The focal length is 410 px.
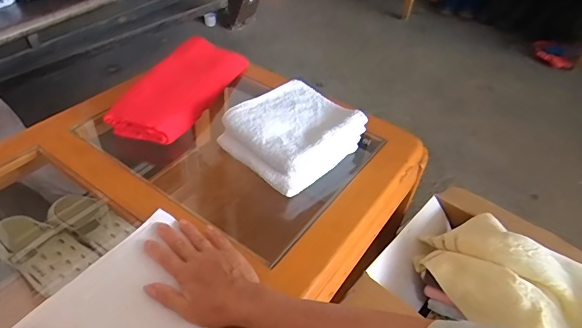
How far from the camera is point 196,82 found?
787 mm

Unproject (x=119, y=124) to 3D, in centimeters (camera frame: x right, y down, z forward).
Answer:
(-29.0, -6.6, 68.2)

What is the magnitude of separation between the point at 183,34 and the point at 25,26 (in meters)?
0.835

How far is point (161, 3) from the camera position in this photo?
1.480 metres

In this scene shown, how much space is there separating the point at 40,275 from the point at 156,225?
15.85 inches

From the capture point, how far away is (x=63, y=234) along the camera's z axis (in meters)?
0.797

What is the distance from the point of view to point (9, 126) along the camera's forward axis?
3.337ft

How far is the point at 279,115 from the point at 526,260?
44.8cm

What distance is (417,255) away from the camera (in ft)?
2.556

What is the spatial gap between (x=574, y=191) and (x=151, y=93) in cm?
123.7

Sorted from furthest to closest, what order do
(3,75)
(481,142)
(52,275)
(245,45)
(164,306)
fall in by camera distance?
(245,45) > (481,142) > (3,75) > (52,275) > (164,306)

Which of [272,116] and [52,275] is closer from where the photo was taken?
[272,116]

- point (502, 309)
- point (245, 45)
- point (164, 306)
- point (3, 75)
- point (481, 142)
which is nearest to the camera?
point (164, 306)

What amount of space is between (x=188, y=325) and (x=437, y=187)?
94.2cm

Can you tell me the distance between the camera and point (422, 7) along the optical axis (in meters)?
2.165

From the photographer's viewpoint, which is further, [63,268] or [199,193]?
[199,193]

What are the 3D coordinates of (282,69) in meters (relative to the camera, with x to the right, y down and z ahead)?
(-0.038, -0.380, 1.673)

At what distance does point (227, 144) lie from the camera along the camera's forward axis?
67.5 cm

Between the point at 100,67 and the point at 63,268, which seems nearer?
the point at 63,268

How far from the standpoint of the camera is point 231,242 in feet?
1.733

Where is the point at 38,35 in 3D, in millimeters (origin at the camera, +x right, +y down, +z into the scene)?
(-721, -366, 1147)

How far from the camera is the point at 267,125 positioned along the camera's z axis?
0.649 meters

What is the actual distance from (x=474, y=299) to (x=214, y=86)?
0.582 metres
